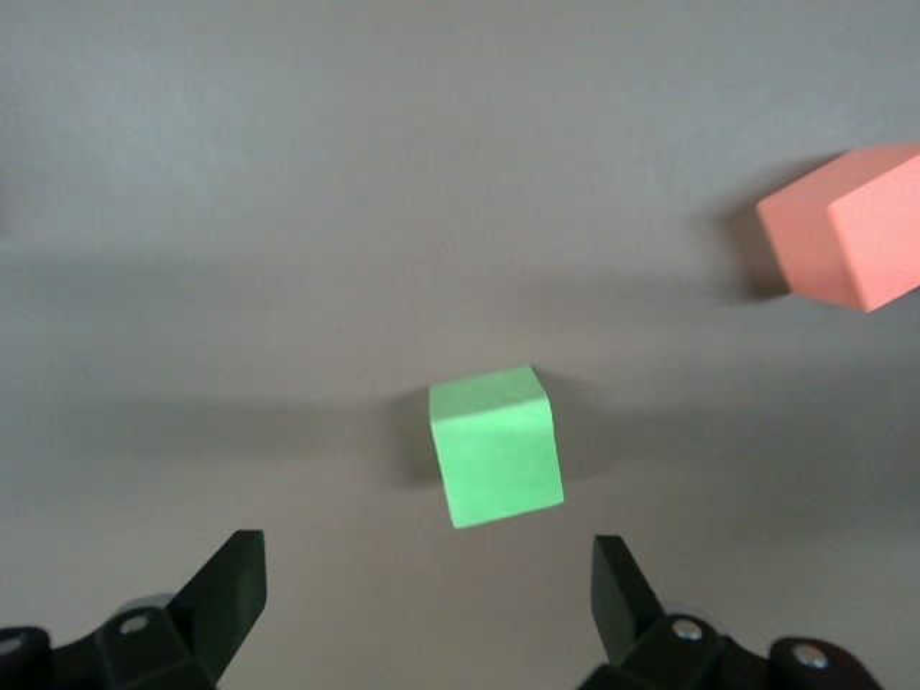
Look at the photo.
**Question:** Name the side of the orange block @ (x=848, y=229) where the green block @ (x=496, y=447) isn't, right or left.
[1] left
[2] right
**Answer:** [2]

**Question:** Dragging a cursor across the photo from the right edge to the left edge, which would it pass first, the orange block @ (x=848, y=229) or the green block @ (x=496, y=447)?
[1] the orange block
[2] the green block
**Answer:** [1]

